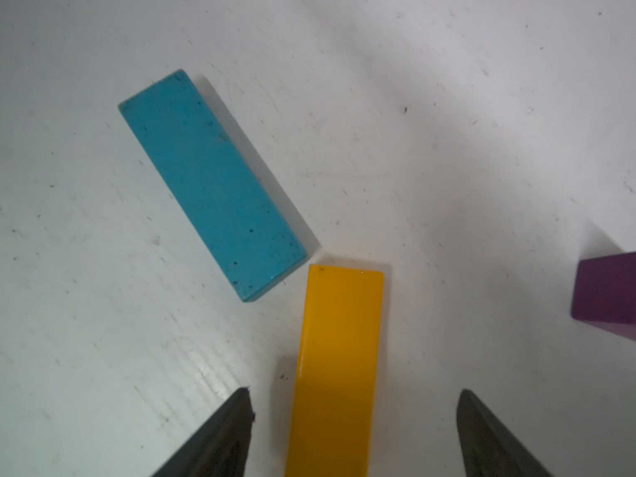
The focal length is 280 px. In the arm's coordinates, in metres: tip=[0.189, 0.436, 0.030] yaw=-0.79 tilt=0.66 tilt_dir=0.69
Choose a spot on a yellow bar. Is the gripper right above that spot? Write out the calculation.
Yellow bar: at (336, 365)
Going straight down, the gripper lands at: (349, 401)
Offset right in the picture ≈ -0.005 m
Offset up in the picture ≈ 0.012 m
Picture right, in the arm's axes = (cos(yaw), sin(yaw)) = (cos(-0.79), sin(-0.79)) = (0.704, -0.710)
Picture up, in the arm's axes = (-sin(yaw), cos(yaw)) = (0.710, 0.704)
Move = offset right × picture right + offset up × picture up = -0.005 × (0.704, -0.710) + 0.012 × (0.710, 0.704) = (0.005, 0.012) m
Target = tip + move = (0.189, 0.436) + (0.005, 0.012) = (0.194, 0.448) m
Distance to move = √(0.005² + 0.012²) = 0.013 m
Lined up (within 0.02 m)? 0.013 < 0.02, so yes
